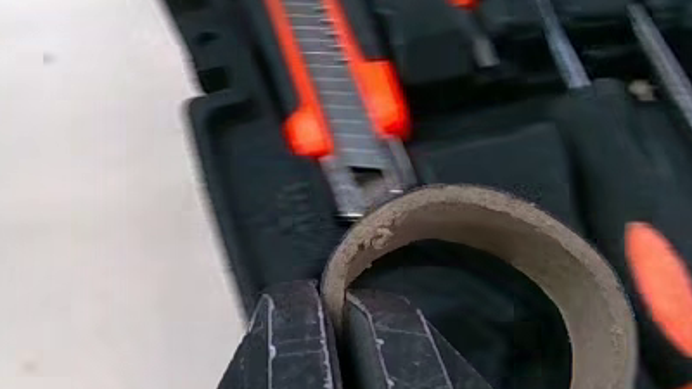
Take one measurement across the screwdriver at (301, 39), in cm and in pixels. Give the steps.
Real span ≈ 3.0 cm
Opposite edges: (263, 55), (366, 15)
Apparent span = √((366 − 263)² + (55 − 15)²) = 110 px
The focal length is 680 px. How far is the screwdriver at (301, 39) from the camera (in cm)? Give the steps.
Depth = focal length × real span ÷ apparent span = 680 × 3.0 ÷ 110 = 18.5 cm
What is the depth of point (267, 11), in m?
0.185
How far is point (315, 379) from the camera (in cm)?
7.4
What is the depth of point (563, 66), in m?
0.176
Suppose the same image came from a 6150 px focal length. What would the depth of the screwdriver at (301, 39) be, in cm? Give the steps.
Depth = focal length × real span ÷ apparent span = 6150 × 3.0 ÷ 110 = 167.7 cm
